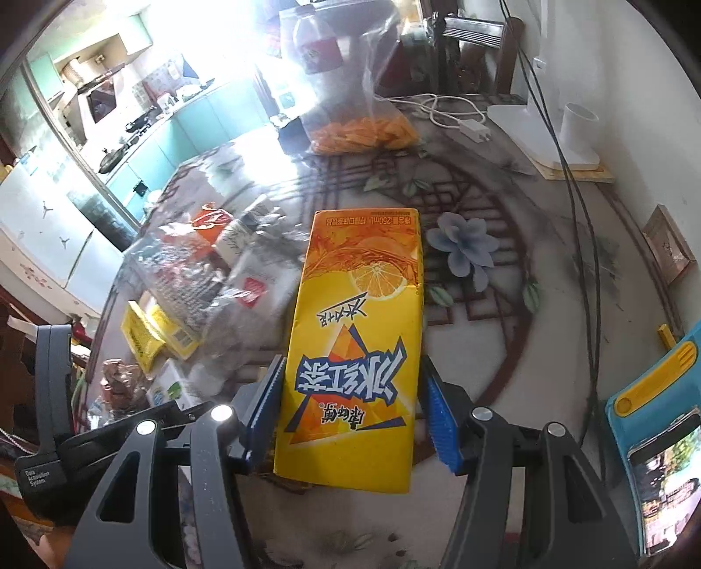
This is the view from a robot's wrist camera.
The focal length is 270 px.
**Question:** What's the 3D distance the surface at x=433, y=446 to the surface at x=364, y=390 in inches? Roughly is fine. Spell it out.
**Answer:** Four inches.

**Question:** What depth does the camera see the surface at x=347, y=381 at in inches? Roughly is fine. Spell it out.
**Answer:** Four inches.

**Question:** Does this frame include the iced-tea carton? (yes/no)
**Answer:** Yes.

